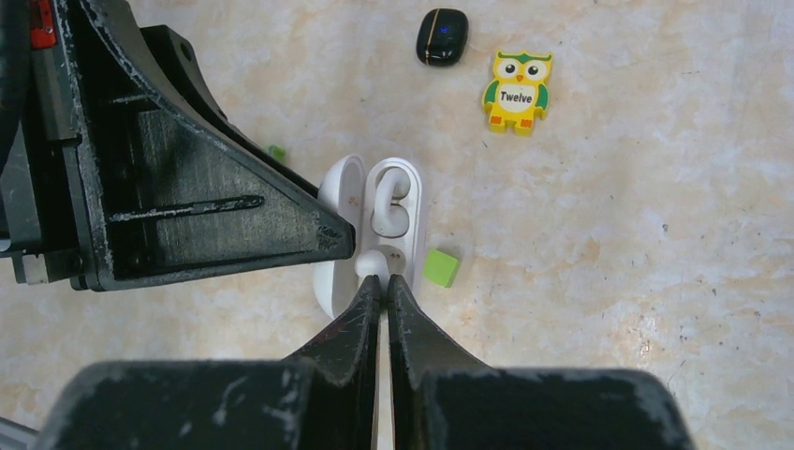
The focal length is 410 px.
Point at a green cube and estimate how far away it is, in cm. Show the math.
Location: (442, 262)
Opposite edges: (433, 282), (446, 254)
Size in the image = √((446 − 433)² + (282 − 254)²) = 31 px
Actual size ≈ 2.5 cm
Distance = focal length × actual size / size in the image = 410 × 2.5 / 31 = 33.1 cm
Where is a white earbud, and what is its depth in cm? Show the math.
Location: (389, 215)
Opposite edges: (390, 237), (392, 168)
Size in the image = √((392 − 390)² + (237 − 168)²) = 69 px
Actual size ≈ 2.7 cm
Distance = focal length × actual size / size in the image = 410 × 2.7 / 69 = 16.0 cm
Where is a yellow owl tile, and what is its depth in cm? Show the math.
Location: (517, 94)
Opposite edges: (512, 126), (520, 54)
Size in the image = √((520 − 512)² + (126 − 54)²) = 72 px
Actual size ≈ 6.4 cm
Distance = focal length × actual size / size in the image = 410 × 6.4 / 72 = 36.4 cm
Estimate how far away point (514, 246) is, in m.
0.341
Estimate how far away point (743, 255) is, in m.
0.296
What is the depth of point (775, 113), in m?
0.304
